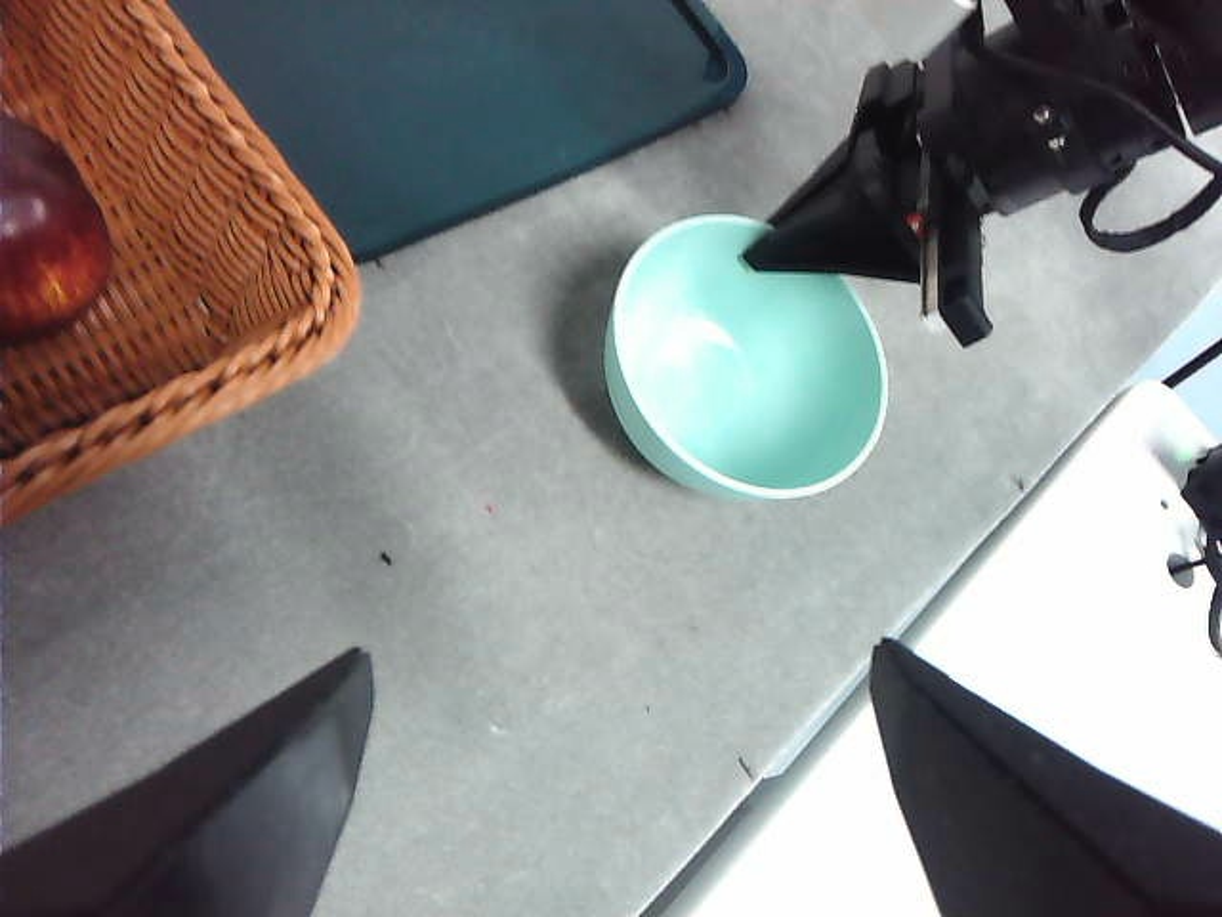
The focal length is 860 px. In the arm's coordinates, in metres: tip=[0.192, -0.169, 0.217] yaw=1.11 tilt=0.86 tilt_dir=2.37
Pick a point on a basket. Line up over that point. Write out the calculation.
Basket: at (231, 287)
Going straight down, the gripper lands at: (431, 794)
Offset right in the image: about -0.087 m
Offset up in the image: about 0.158 m
Image right, in the arm's axes = (cos(yaw), sin(yaw)) = (cos(1.11), sin(1.11)) = (0.445, 0.896)
Image up, in the arm's axes = (-sin(yaw), cos(yaw)) = (-0.896, 0.445)
Move = offset right * image right + offset up * image up = -0.087 * (0.445, 0.896) + 0.158 * (-0.896, 0.445) = (-0.180, -0.008) m
New position = tip + move = (0.192, -0.169) + (-0.180, -0.008) = (0.012, -0.177) m
Distance to move = sqrt((-0.180)^2 + (-0.008)^2) = 0.180 m
Lined up already (within 0.02 m)? 0.180 >= 0.02, so no
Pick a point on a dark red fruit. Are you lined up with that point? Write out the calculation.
Dark red fruit: at (39, 237)
Going straight down, the gripper lands at: (431, 794)
Offset right in the image: about -0.132 m
Offset up in the image: about 0.136 m
Image right, in the arm's axes = (cos(yaw), sin(yaw)) = (cos(1.11), sin(1.11)) = (0.445, 0.896)
Image up, in the arm's axes = (-sin(yaw), cos(yaw)) = (-0.896, 0.445)
Move = offset right * image right + offset up * image up = -0.132 * (0.445, 0.896) + 0.136 * (-0.896, 0.445) = (-0.181, -0.058) m
New position = tip + move = (0.192, -0.169) + (-0.181, -0.058) = (0.011, -0.227) m
Distance to move = sqrt((-0.181)^2 + (-0.058)^2) = 0.190 m
Lined up (within 0.02 m)? 0.190 >= 0.02, so no
